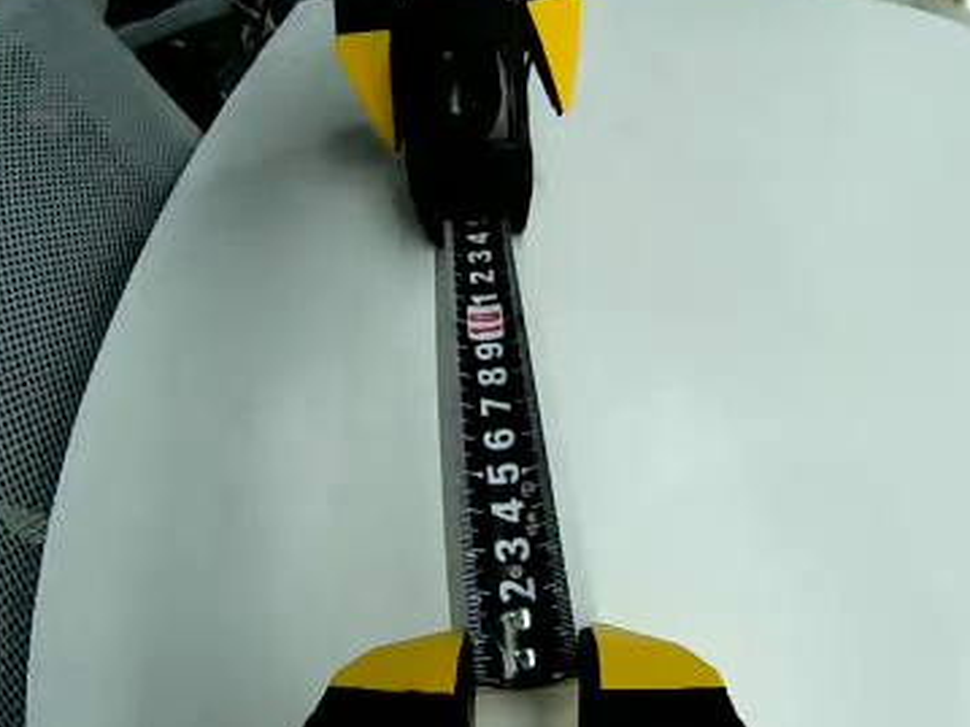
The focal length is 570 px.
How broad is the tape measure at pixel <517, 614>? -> 2.3 centimeters
